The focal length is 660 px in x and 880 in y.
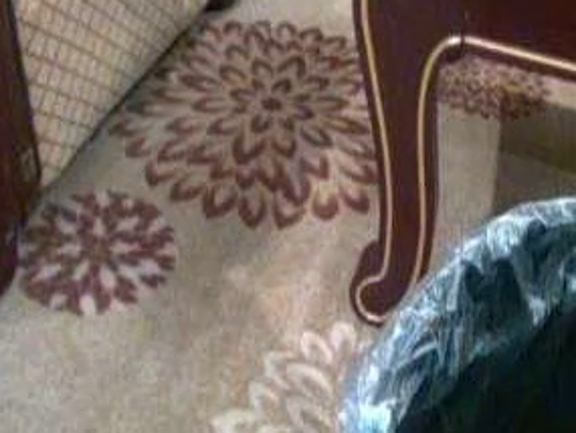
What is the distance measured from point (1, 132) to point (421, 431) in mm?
719

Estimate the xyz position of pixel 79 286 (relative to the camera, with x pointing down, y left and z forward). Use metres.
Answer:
(0.070, 0.276, 0.892)

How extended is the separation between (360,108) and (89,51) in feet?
1.630

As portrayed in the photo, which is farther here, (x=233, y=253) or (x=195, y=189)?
(x=195, y=189)

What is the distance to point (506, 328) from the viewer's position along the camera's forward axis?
22.3 centimetres

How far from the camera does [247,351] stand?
0.831 meters

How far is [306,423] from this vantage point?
0.761 metres

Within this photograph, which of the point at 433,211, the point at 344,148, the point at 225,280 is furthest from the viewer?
the point at 344,148

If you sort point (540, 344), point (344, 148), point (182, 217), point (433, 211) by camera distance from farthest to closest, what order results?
1. point (344, 148)
2. point (182, 217)
3. point (433, 211)
4. point (540, 344)

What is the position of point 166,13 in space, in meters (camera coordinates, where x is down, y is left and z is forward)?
(-0.269, 0.213, 1.206)

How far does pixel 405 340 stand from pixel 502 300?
4.1 cm

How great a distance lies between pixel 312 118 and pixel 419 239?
0.461 meters

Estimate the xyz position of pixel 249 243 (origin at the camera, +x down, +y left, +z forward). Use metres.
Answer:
(0.030, 0.055, 0.972)

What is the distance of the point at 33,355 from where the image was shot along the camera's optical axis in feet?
2.653

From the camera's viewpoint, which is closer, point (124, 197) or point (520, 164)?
point (124, 197)

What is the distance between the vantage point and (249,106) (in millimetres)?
1226

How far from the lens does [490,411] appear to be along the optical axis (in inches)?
8.99

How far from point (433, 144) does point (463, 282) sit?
21.94 inches

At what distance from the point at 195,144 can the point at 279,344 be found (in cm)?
38.6

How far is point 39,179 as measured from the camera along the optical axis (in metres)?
0.917

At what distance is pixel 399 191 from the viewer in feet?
2.546

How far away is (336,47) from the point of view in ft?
4.629

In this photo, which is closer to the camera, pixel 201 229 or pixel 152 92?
pixel 201 229
